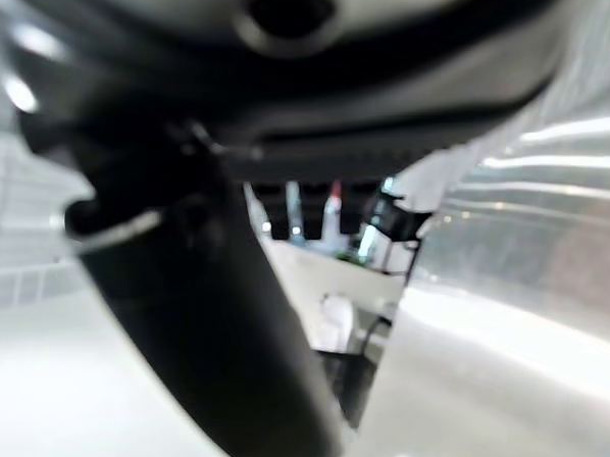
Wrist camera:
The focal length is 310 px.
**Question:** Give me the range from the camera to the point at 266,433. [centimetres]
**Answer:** Measured from the camera, the point at 266,433 is 8.4 centimetres away.

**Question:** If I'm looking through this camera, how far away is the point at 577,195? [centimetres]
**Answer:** Measured from the camera, the point at 577,195 is 23.5 centimetres away.

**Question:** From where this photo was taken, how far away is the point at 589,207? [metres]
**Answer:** In this image, the depth of the point at 589,207 is roughly 0.224 metres.

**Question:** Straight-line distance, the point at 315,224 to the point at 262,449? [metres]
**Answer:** A straight line from the point at 315,224 to the point at 262,449 would be 0.107 metres long.

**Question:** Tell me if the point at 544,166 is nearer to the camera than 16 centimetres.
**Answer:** No

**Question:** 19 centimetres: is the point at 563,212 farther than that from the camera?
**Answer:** Yes

